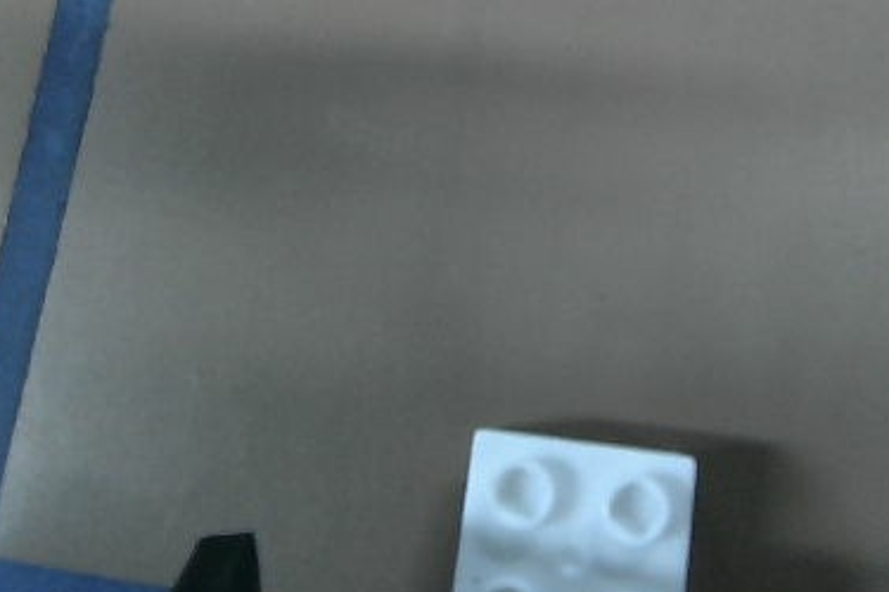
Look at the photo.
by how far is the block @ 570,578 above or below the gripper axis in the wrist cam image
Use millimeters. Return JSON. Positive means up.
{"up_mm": -2}
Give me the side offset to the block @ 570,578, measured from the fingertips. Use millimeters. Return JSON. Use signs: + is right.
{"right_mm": -4}
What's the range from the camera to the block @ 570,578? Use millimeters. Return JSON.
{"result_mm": 155}
